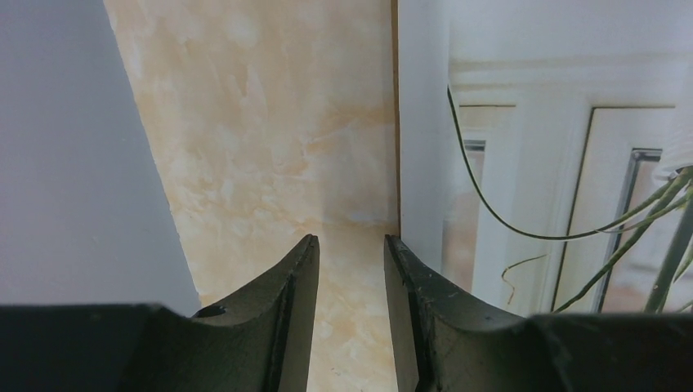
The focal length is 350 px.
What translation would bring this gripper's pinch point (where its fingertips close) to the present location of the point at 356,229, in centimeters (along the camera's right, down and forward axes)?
(0.2, -0.4, 0.8)

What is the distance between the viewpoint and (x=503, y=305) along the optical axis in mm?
138

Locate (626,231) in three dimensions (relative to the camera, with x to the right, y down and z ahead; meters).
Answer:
(0.085, 0.011, 0.109)

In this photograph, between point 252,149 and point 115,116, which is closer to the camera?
point 252,149

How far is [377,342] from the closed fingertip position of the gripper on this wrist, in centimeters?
6.2

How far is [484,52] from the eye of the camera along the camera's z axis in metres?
0.109

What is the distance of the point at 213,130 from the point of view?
177 mm

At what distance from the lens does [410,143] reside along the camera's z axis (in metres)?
0.129

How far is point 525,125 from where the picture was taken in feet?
0.366

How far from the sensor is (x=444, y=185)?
0.130 metres

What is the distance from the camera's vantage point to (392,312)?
12.2 centimetres

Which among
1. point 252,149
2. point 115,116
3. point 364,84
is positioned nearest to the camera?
point 364,84

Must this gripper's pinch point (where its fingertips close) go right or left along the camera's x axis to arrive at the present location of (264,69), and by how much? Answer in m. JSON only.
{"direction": "left", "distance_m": 0.038}

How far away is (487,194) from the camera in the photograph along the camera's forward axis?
0.125 metres

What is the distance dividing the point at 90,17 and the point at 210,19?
9.1cm

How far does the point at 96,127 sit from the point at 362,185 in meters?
0.183

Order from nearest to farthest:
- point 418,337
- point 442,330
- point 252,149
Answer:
point 442,330, point 418,337, point 252,149

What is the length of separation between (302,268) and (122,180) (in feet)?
0.621

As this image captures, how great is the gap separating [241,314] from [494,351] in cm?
4.6

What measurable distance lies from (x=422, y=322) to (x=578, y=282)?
0.262 ft

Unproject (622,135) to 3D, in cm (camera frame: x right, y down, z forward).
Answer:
(7.8, -1.8, 10.1)

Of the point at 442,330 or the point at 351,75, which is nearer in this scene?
the point at 442,330

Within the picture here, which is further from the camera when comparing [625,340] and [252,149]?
[252,149]

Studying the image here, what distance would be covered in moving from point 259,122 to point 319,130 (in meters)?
0.032

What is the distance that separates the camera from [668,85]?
9.3 cm

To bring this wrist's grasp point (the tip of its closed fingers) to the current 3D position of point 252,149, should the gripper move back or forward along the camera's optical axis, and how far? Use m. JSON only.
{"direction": "forward", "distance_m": 0.020}

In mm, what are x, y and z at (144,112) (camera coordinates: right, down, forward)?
(-117, -47, 197)
